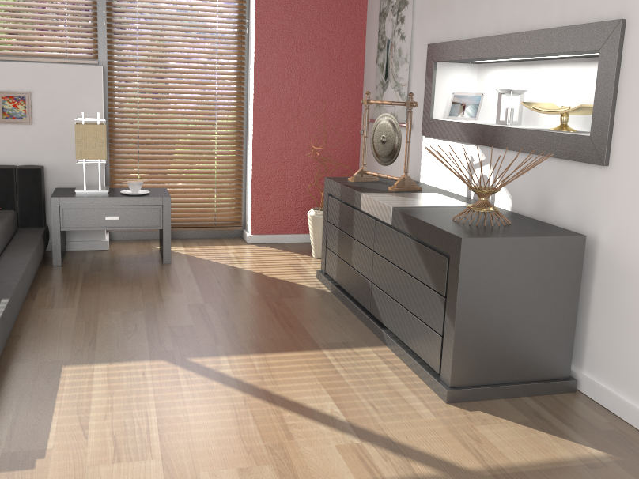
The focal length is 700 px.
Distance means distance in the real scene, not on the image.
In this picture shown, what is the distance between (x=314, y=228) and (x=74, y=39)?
6.66ft

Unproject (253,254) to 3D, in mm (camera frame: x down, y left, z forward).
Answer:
(103, 443, 4689)

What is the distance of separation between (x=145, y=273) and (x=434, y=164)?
1785mm

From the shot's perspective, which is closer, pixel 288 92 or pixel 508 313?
pixel 508 313

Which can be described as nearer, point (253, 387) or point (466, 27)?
point (253, 387)

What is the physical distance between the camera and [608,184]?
101 inches

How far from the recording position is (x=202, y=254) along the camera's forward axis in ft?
15.3

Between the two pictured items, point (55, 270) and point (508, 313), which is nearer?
point (508, 313)

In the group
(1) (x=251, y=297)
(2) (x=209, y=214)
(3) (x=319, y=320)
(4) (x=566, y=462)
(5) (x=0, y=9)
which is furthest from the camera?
(2) (x=209, y=214)

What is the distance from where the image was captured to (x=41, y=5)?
14.8 feet

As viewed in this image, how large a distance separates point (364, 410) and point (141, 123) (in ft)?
10.3

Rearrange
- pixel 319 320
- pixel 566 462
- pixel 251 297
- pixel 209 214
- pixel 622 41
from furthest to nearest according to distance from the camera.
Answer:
pixel 209 214 > pixel 251 297 > pixel 319 320 > pixel 622 41 > pixel 566 462

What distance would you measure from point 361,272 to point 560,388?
3.69 feet

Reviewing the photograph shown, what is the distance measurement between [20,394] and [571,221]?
7.06ft

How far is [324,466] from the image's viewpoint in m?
2.08

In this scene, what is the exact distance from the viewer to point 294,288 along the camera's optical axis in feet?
12.9

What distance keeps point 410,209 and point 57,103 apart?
2.59 metres

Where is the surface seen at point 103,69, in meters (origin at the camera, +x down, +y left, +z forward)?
(-1.16, 1.46, 4.72)

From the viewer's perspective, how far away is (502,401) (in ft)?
8.49

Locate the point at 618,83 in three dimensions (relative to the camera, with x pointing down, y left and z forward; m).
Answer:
(-0.55, -1.05, 2.49)

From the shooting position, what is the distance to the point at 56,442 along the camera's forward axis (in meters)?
2.15

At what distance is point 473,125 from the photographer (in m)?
3.46

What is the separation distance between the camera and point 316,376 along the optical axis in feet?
8.97
